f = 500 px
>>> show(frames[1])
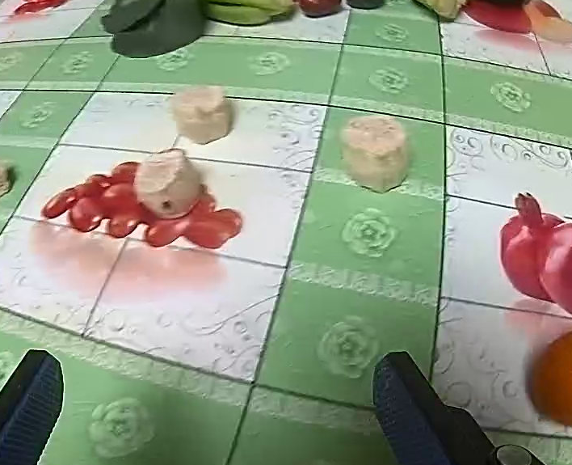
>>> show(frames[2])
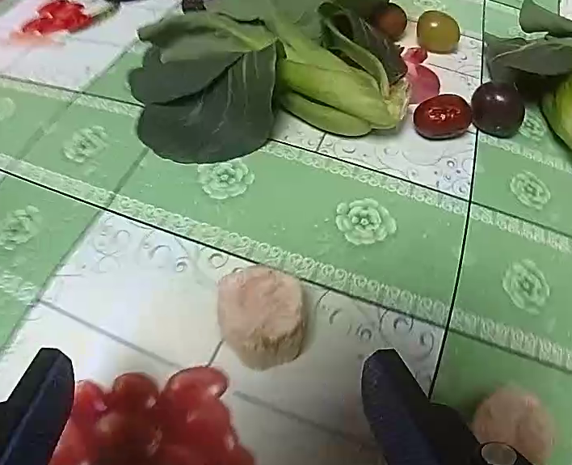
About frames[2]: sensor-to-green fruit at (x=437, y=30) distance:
25 cm.
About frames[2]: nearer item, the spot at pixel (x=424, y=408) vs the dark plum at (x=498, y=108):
The spot at pixel (x=424, y=408).
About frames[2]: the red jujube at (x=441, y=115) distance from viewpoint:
21 cm.
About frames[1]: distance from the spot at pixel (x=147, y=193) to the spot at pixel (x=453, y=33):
21 cm.
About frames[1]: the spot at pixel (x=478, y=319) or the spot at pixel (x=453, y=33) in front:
The spot at pixel (x=478, y=319).
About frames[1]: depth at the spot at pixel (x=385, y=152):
19 cm.
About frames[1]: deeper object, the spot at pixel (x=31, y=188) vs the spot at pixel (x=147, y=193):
The spot at pixel (x=31, y=188).
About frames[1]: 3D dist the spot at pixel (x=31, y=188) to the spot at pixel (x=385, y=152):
17 cm.
